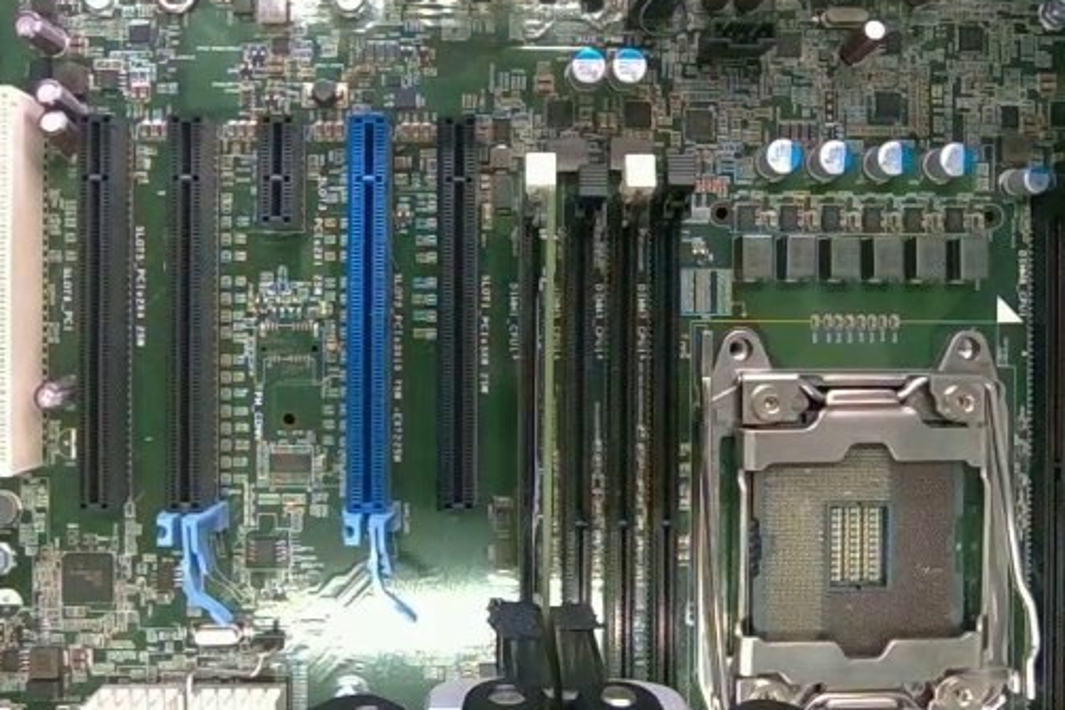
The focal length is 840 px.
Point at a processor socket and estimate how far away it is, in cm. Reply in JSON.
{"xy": [870, 575], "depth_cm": 20.1}
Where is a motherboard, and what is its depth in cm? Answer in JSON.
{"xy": [380, 297], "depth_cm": 19.7}
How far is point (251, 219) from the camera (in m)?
0.200
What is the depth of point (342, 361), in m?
0.201
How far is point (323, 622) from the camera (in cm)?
20.0
